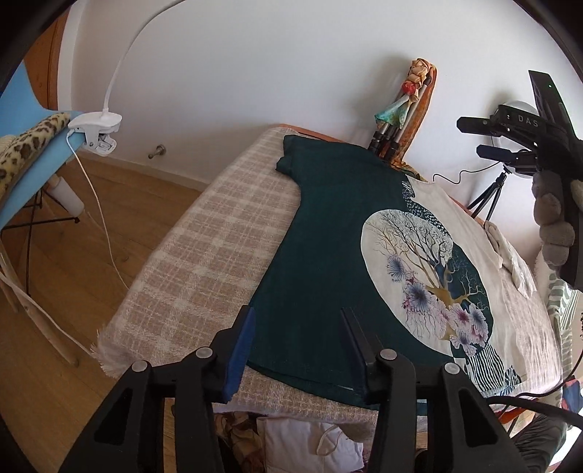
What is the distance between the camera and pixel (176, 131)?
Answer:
About 65.0 cm
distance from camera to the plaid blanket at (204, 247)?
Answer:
About 22.4 cm
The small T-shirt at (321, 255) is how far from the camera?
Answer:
About 25.2 cm
